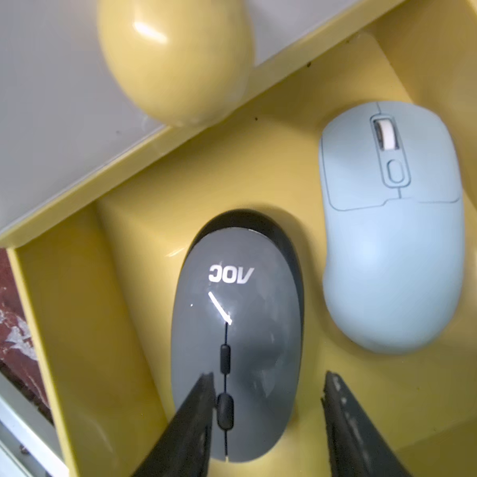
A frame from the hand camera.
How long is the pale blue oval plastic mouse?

10.1 cm

